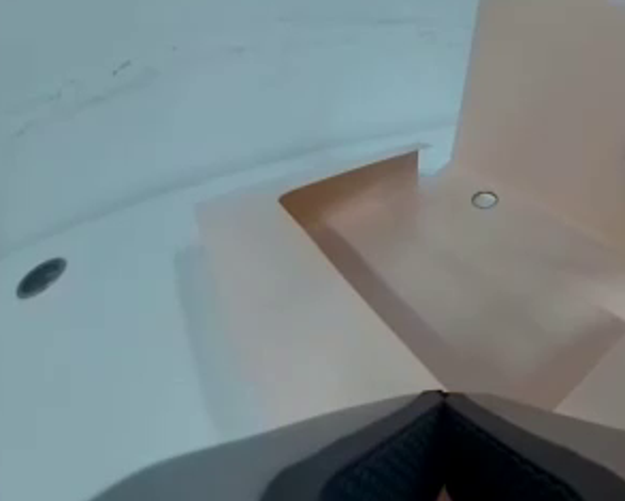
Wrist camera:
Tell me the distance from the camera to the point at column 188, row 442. 19.0 cm
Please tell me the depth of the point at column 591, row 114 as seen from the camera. 20.0 cm
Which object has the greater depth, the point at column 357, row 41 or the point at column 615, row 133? the point at column 357, row 41
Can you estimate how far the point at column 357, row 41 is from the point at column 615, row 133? 42.4 cm
